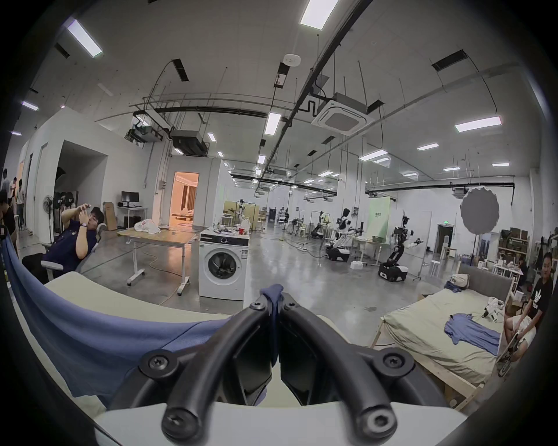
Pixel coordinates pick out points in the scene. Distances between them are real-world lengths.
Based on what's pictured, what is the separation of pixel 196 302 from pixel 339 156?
8084 millimetres

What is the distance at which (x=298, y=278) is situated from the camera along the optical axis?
302.6 cm

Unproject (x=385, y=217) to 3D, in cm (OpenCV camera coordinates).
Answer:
(321.9, -18.5, 432.4)

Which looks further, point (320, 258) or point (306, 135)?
point (306, 135)

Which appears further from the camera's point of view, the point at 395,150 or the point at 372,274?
the point at 395,150

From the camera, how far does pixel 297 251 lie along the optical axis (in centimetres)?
537.1

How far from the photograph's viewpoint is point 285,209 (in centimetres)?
828.1

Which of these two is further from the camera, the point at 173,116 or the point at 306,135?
the point at 306,135

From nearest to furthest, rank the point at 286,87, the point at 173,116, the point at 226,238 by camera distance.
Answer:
1. the point at 226,238
2. the point at 286,87
3. the point at 173,116

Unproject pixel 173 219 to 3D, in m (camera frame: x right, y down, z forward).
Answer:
(-4.714, -0.182, 6.413)

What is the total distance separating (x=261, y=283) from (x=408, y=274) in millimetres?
3952

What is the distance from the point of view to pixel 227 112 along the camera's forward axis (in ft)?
12.191

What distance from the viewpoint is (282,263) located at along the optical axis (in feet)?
12.915

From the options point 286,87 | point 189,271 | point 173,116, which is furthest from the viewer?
point 173,116

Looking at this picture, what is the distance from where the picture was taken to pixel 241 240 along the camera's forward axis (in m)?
1.894

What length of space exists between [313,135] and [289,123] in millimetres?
3862

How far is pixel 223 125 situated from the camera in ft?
22.852

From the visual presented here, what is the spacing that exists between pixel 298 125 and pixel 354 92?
320.3cm

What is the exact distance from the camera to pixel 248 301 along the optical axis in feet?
6.537

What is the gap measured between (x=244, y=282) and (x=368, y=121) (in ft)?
12.124

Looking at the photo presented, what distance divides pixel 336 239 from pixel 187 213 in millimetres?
6019

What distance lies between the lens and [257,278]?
2.846 meters

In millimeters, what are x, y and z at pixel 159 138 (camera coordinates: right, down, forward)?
(-4553, -3245, 4698)
